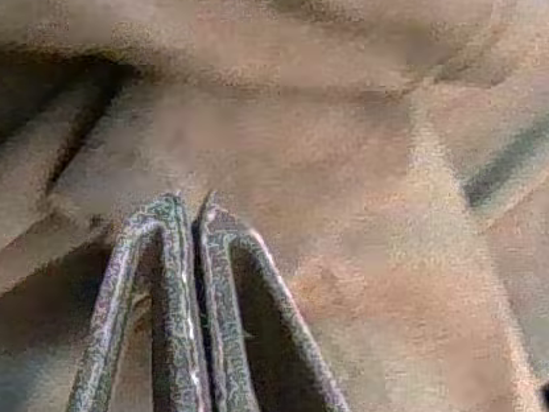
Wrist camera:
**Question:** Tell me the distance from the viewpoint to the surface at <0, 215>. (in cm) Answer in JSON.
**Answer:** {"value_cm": 13.1}

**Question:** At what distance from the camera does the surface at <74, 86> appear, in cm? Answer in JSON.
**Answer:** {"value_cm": 14.3}

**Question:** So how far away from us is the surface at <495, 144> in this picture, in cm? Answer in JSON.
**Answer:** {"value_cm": 26.2}

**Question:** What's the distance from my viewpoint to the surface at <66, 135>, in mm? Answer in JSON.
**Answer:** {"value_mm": 140}

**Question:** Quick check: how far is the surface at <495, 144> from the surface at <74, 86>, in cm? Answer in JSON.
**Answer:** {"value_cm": 15.2}

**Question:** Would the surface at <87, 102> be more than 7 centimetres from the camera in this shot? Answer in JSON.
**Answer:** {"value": true}

